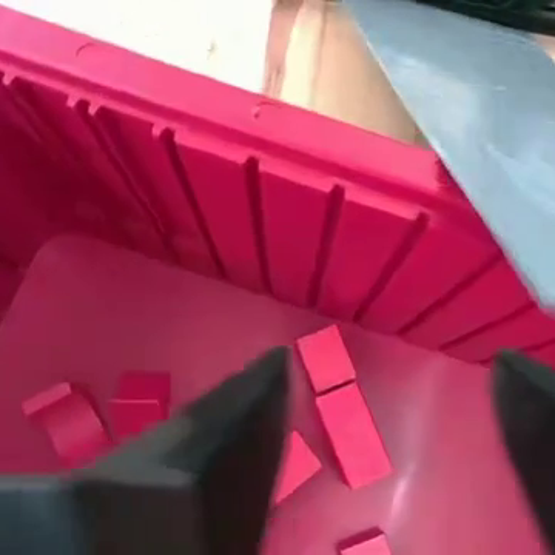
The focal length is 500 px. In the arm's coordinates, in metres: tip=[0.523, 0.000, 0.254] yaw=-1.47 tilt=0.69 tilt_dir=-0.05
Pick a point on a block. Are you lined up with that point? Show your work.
Block: pixel (344, 410)
Spot straight below the gripper: (320, 426)
Offset right in the image ≈ 0.015 m
Offset up in the image ≈ 0.010 m
Image right, in the arm's axes = (cos(yaw), sin(yaw)) = (cos(-1.47), sin(-1.47)) = (0.101, -0.995)
Image up, in the arm's axes = (-sin(yaw), cos(yaw)) = (0.995, 0.101)
Move = offset right * image right + offset up * image up = 0.015 * (0.101, -0.995) + 0.010 * (0.995, 0.101) = (0.011, -0.014) m
Goal = tip + move = (0.523, 0.000) + (0.011, -0.014) = (0.534, -0.014) m
Distance to move = sqrt(0.011^2 + (-0.014)^2) = 0.018 m
Lined up (within 0.02 m)? 0.018 < 0.02, so yes
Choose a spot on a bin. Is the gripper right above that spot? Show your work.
Bin: pixel (117, 218)
Spot straight below the gripper: (320, 426)
Offset right in the image ≈ -0.122 m
Offset up in the image ≈ 0.111 m
Image right, in the arm's axes = (cos(yaw), sin(yaw)) = (cos(-1.47), sin(-1.47)) = (0.101, -0.995)
Image up, in the arm's axes = (-sin(yaw), cos(yaw)) = (0.995, 0.101)
Move = offset right * image right + offset up * image up = -0.122 * (0.101, -0.995) + 0.111 * (0.995, 0.101) = (0.098, 0.133) m
Goal = tip + move = (0.523, 0.000) + (0.098, 0.133) = (0.621, 0.133) m
Distance to move = sqrt(0.098^2 + 0.133^2) = 0.165 m
Lined up (within 0.02 m)? 0.165 >= 0.02, so no
